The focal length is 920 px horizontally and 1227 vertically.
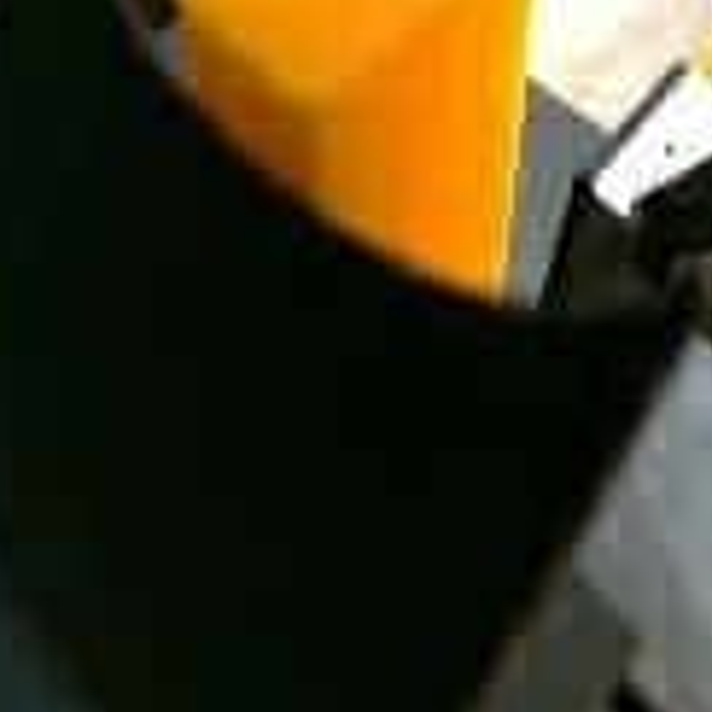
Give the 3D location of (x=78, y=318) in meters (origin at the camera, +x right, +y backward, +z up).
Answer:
(-0.041, -0.131, 0.004)

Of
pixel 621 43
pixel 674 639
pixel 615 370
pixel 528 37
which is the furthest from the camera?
pixel 621 43

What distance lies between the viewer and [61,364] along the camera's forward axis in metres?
0.13

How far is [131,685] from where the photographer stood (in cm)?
12.0

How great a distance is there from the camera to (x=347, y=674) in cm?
10.7

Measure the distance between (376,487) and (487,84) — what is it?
0.180 ft

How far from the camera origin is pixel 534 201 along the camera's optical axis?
0.44 m

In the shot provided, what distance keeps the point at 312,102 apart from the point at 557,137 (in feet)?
1.23

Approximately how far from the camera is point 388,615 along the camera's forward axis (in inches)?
4.15

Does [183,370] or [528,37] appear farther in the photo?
[528,37]

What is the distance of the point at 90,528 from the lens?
0.13 meters

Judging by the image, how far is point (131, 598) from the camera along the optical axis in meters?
0.12

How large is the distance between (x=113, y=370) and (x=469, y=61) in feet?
0.20

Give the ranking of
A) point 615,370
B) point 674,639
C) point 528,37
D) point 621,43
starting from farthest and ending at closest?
point 621,43 → point 674,639 → point 528,37 → point 615,370

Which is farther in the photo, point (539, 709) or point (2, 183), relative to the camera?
point (539, 709)

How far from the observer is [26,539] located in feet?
0.43

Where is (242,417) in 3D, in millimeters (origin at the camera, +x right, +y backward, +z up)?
(-15, -117, -6)

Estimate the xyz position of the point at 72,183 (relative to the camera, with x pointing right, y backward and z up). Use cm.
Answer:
(-4.3, -13.5, 1.9)

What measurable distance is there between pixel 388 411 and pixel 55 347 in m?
0.06

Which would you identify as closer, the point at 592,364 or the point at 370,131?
the point at 592,364

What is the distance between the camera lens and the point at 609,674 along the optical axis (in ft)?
0.60

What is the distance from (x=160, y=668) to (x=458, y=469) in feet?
0.15

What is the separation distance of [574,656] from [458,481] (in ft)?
0.31
